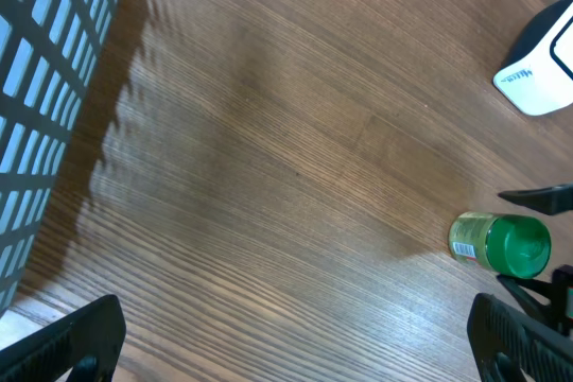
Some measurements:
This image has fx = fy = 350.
In its own frame, the gripper should go toward the grey lattice basket at (x=29, y=40) by 124 mm left and 66 mm up.
To be in line with the green-lidded jar at (x=501, y=242), the fingertips should slide 207 mm right.
Depth-wise, along the approach, the green-lidded jar at (x=501, y=242) lies in front of the fingers by 220 mm.
The axial distance from the jaws to the grey lattice basket at (x=29, y=40) is 101 mm.
